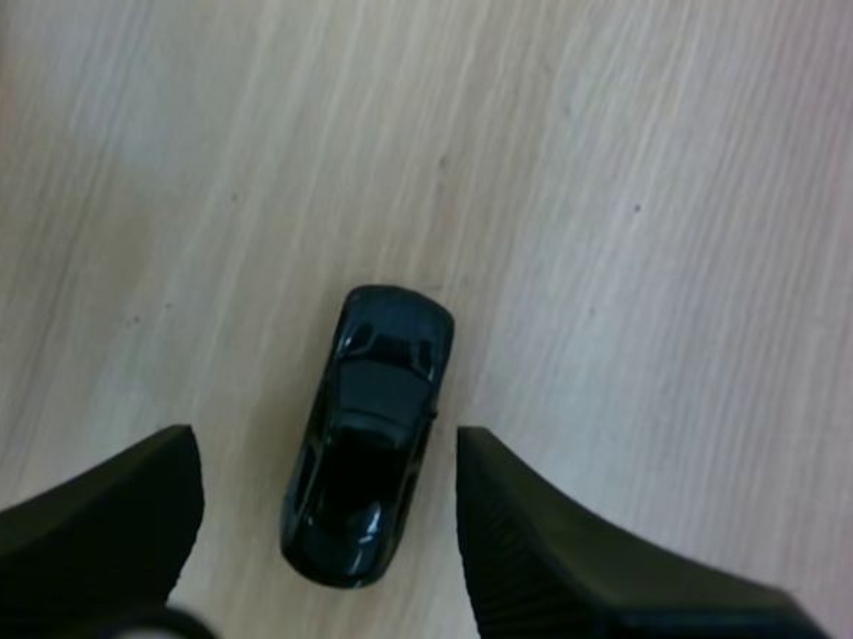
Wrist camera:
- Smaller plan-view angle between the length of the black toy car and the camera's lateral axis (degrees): 74°
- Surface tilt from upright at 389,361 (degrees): 76°
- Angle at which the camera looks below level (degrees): 84°
